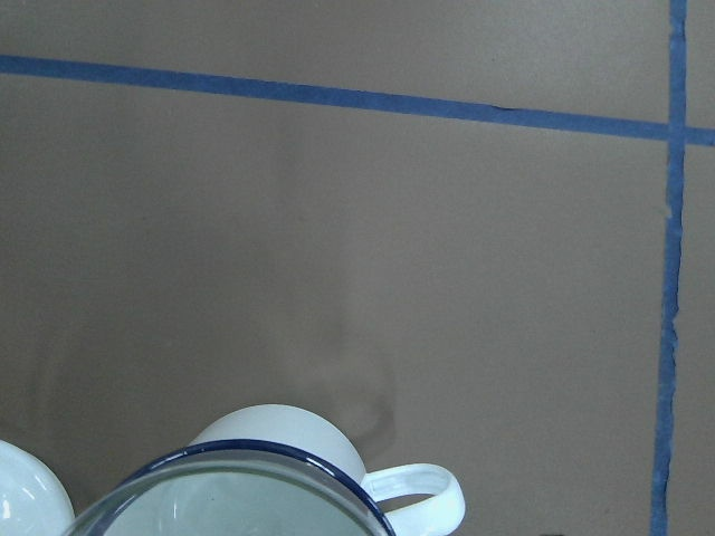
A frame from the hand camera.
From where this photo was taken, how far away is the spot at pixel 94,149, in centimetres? 26.4 centimetres.
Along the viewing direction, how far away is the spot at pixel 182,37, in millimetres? 269 millimetres.
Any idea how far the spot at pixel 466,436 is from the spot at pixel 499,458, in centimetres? 2.1 centimetres.
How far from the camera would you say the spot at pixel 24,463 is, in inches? 9.6 inches.
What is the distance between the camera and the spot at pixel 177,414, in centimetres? 25.8 centimetres.
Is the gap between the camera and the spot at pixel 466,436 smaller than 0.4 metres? Yes.
